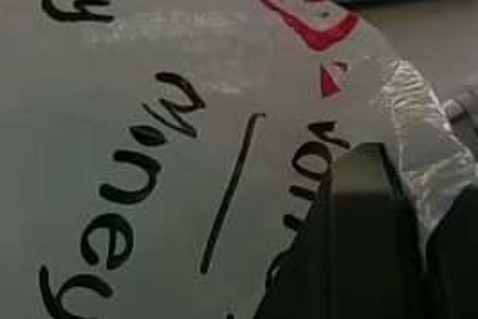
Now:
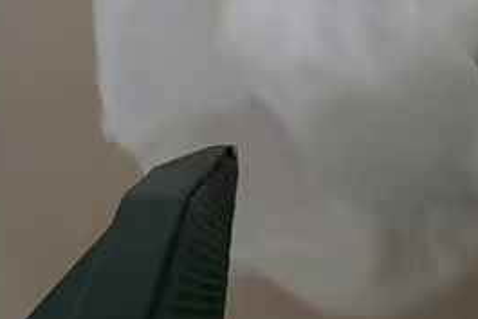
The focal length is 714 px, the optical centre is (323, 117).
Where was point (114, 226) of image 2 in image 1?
on the gripper
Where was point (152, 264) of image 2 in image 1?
on the gripper
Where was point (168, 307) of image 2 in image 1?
on the gripper
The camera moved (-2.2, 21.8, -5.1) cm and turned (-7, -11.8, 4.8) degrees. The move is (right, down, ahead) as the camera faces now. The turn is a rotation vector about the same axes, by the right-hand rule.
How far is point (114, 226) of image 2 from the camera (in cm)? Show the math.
Same point in image 1: it moves with the camera, so can't triangulate
Estimated depth ≈ 7.2 cm
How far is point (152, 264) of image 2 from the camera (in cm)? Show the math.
Same point in image 1: it moves with the camera, so can't triangulate
Estimated depth ≈ 6.7 cm
